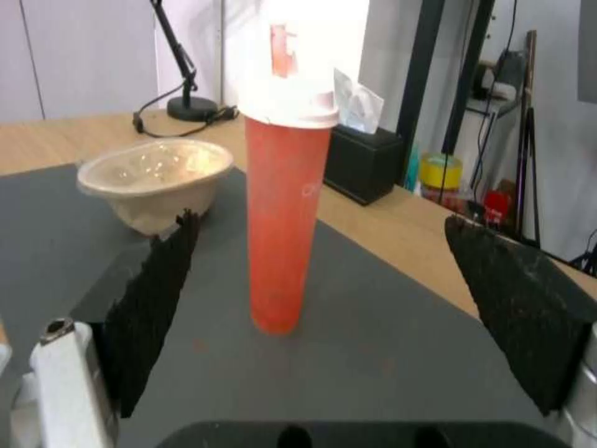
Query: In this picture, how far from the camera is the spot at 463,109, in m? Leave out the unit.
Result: 1.173
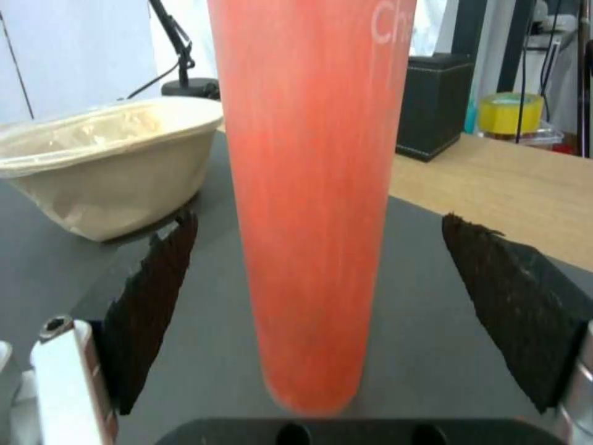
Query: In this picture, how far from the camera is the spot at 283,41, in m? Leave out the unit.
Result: 0.077
